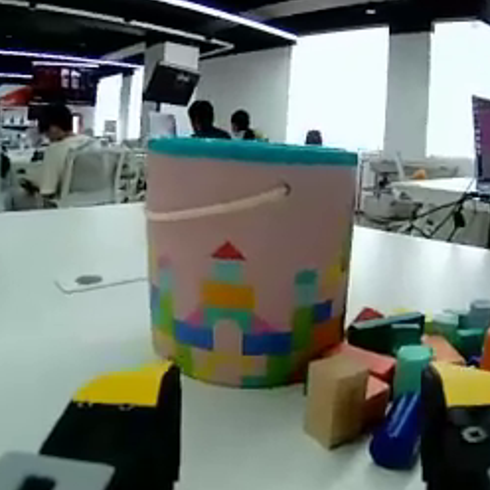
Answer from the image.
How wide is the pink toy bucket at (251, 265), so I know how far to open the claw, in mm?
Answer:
About 171 millimetres
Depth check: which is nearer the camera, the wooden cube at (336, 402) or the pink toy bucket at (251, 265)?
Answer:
The wooden cube
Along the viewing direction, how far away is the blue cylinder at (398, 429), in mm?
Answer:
About 230 millimetres
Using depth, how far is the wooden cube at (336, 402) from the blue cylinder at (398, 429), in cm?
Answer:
About 4.5 centimetres
